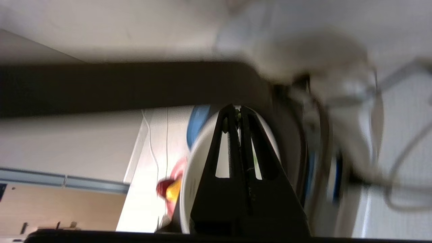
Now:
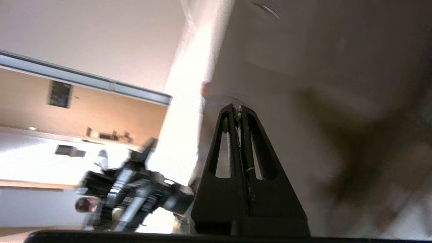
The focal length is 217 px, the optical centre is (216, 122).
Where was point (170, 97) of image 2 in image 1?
[130, 186]
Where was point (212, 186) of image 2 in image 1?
on the gripper
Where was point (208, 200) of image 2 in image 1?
on the gripper
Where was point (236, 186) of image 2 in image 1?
on the gripper
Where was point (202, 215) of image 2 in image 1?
on the gripper
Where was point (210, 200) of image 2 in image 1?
on the gripper
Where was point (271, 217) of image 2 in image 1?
on the gripper
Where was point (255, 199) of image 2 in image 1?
on the gripper
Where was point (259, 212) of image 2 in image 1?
on the gripper
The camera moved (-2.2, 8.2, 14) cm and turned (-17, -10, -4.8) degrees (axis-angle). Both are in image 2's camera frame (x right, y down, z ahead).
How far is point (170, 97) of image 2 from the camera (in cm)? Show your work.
Match in image 1: (130, 186)
Lens distortion: small
Without the rotation = (130, 186) rotated by (17, 10, 4.8) degrees = (172, 113)
Disparity in y = 113 - 97 = 16 px
Pixels from centre = 113 - 122 = -9 px
Depth = (focal length * move down - pixels from centre * move ahead) / disparity = (217 * 8.2 - (-9) * 14) / 16 = (1779.4 - (-126)) / 16 = 1905.4 / 16 = 119.1 cm
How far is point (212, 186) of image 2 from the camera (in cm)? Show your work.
Match in image 1: it moves with the camera, so can't triangulate
Estimated depth ≈ 8.1 cm
